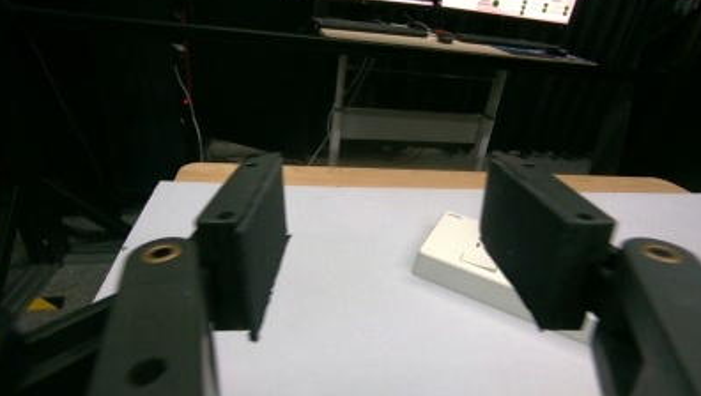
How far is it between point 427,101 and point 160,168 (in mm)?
1475

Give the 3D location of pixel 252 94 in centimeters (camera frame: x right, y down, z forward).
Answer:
(-51.0, -53.8, 199.7)

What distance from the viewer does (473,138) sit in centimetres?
195.2

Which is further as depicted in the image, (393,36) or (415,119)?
(415,119)

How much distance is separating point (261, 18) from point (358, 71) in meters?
0.572

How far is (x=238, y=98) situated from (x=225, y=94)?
0.231 feet

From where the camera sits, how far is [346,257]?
34.6 cm

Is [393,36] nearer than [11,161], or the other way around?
[11,161]

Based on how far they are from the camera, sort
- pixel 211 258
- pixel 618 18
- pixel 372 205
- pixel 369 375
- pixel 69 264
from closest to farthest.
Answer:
1. pixel 211 258
2. pixel 369 375
3. pixel 372 205
4. pixel 69 264
5. pixel 618 18

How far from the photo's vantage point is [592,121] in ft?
8.336

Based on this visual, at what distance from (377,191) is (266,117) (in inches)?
66.30

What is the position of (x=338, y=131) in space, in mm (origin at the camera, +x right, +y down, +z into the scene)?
(-53, -310, 1793)

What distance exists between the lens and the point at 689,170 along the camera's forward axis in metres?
1.143

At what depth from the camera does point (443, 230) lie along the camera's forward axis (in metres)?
0.358

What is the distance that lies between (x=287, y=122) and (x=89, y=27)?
1106mm

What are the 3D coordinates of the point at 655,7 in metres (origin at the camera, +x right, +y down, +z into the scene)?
(1.771, -1.105, 2.184)

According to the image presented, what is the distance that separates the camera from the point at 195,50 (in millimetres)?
1956

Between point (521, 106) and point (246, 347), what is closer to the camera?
point (246, 347)

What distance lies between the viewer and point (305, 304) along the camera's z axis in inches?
11.33

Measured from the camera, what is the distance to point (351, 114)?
1.788 metres

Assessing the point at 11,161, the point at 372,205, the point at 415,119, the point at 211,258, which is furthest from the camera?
the point at 415,119

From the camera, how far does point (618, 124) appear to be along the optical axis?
4.746 feet

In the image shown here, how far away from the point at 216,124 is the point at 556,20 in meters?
1.769
